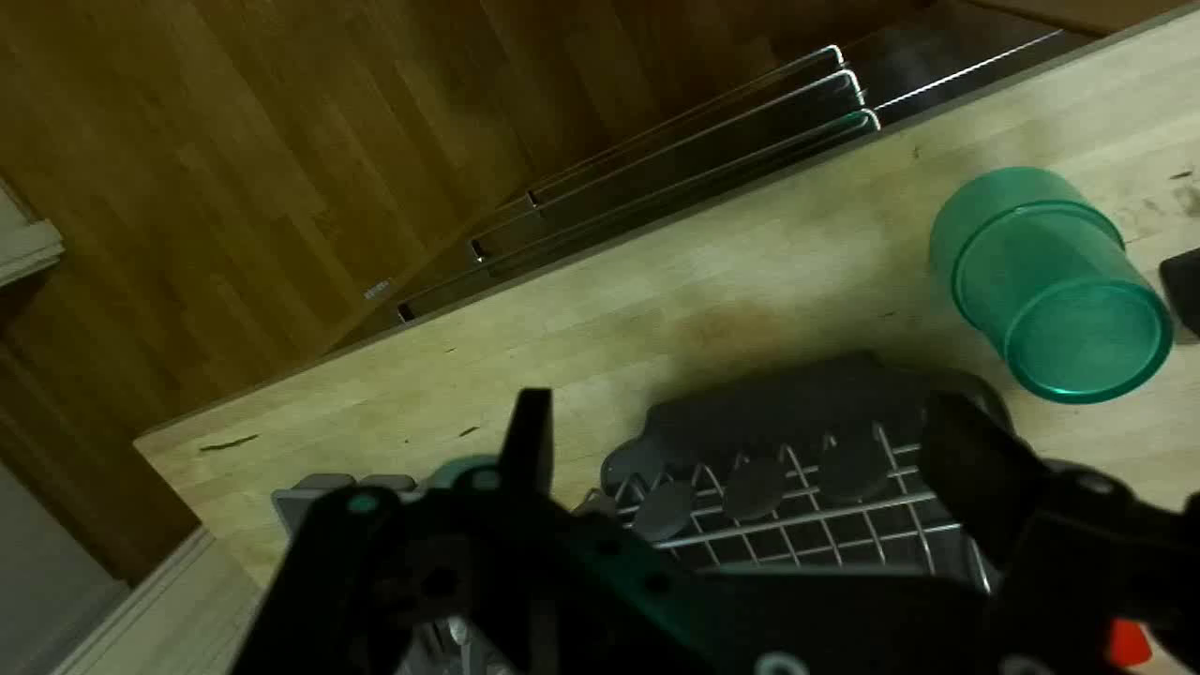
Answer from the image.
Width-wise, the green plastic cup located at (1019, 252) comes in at 8.3 cm.
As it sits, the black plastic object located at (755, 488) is 14.0 cm tall.
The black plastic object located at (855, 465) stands 13.9 cm high.
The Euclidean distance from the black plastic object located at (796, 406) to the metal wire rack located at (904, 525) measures 11.6 cm.
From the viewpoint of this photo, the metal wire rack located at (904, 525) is 48.5 cm away.
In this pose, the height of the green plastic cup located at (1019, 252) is 14.0 cm.
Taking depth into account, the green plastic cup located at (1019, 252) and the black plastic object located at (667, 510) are 24.6 cm apart.
